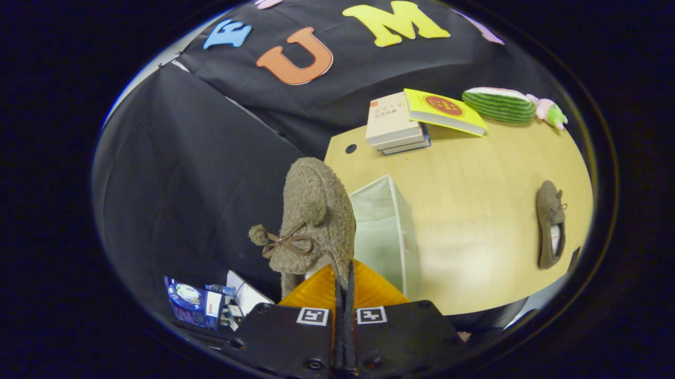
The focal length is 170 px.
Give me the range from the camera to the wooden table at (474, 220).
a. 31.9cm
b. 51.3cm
a
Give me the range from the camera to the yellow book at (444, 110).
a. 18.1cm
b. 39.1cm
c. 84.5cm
b
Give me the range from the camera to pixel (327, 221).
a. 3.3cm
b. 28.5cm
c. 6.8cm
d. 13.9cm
d
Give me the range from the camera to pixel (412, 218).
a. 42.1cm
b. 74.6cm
a
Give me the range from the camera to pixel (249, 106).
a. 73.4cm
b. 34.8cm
a
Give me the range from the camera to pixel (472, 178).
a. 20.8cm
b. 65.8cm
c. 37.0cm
c
